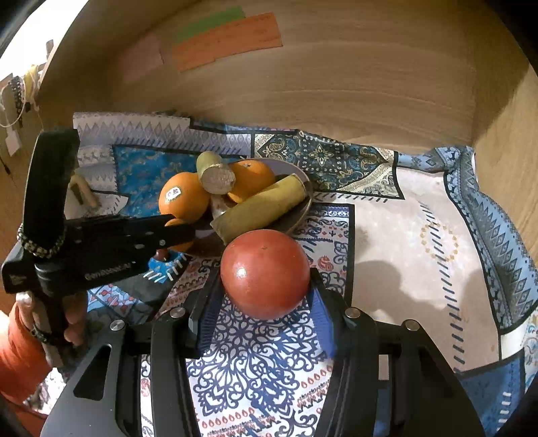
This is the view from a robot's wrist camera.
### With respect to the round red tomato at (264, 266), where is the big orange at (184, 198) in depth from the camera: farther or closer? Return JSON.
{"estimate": "farther"}

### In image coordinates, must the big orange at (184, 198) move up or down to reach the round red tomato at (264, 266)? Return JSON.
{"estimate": "down"}

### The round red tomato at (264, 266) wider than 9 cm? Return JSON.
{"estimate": false}

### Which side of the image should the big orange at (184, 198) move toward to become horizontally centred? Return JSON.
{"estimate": "right"}

